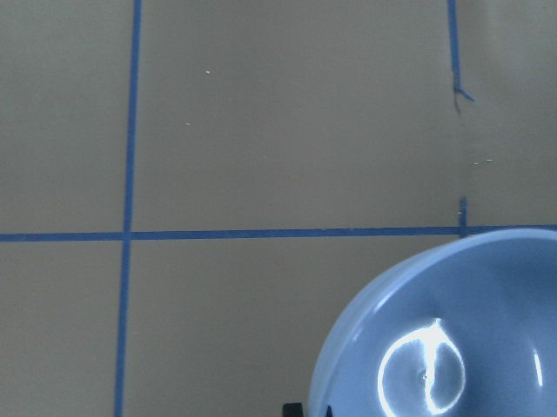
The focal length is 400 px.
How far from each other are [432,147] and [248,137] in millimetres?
225

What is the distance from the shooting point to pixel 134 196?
1.625ft

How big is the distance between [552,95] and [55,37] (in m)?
0.63

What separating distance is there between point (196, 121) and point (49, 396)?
373 millimetres

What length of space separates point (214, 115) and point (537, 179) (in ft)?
1.31

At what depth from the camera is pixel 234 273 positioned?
1.588 feet

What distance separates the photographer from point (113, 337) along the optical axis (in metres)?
0.48

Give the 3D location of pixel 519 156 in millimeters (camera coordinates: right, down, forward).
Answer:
(292, -65, 489)

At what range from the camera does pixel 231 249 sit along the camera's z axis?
1.597 feet

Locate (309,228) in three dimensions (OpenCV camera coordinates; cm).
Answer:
(3.7, 2.3, 48.7)

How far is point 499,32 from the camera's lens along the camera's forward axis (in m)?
0.51

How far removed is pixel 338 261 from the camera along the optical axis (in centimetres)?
48.2

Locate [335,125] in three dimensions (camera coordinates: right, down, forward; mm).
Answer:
(70, -105, 499)

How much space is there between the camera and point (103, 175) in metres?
0.50

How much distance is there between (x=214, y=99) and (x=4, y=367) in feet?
1.35

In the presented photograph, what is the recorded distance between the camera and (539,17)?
0.51 meters

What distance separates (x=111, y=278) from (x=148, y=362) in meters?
0.11

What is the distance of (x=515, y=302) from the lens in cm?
18.2
